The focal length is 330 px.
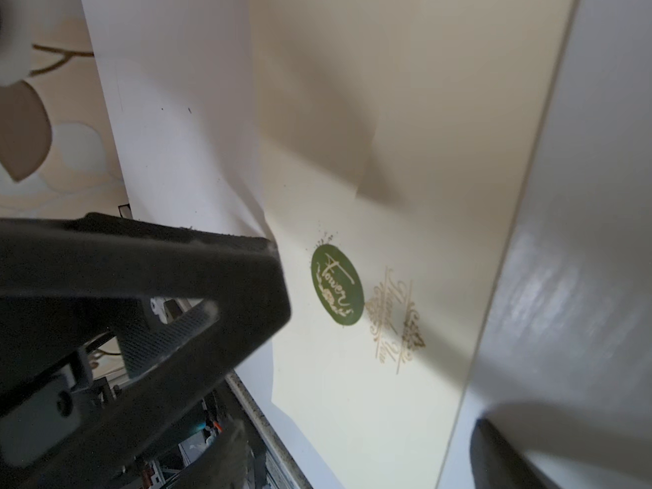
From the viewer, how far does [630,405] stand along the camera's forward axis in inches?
2.40

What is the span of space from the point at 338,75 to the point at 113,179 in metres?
0.51

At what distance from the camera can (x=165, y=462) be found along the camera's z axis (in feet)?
1.03

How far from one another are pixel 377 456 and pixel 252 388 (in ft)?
0.44

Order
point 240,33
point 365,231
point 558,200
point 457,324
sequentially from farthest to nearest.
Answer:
point 240,33 → point 365,231 → point 457,324 → point 558,200

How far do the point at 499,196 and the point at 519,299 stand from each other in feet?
0.07

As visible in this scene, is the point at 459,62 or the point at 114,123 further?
the point at 114,123

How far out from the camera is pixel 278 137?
136mm

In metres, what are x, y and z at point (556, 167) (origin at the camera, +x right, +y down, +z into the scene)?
(0.045, -0.014, 0.062)

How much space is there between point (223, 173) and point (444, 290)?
140mm

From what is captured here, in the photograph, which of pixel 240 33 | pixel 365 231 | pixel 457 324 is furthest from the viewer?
pixel 240 33

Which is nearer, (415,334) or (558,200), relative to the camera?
(558,200)

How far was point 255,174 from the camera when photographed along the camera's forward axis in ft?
0.52

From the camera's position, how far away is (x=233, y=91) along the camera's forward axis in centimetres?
15.5

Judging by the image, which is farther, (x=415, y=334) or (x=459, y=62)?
(x=415, y=334)

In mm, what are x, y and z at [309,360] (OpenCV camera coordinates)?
(-7, 53, 165)

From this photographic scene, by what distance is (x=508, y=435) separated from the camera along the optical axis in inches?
3.34

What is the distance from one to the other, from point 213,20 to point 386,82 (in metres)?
0.10

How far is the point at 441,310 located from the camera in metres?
0.09

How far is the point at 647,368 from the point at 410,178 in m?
0.06

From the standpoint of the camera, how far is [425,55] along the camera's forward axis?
0.253 ft

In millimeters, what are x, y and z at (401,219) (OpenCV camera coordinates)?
(23, -7, 96)

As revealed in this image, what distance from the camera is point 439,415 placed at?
0.10m
